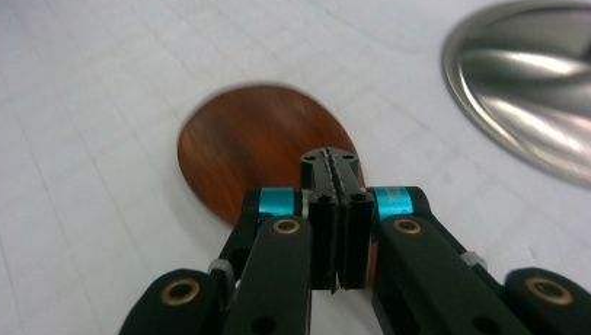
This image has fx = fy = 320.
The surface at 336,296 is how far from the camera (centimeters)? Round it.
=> 12
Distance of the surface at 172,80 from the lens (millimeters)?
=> 191
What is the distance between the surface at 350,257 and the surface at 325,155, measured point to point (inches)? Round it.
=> 1
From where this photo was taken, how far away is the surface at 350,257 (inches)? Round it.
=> 3
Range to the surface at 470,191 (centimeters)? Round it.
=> 14
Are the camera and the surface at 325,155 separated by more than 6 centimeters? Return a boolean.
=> True
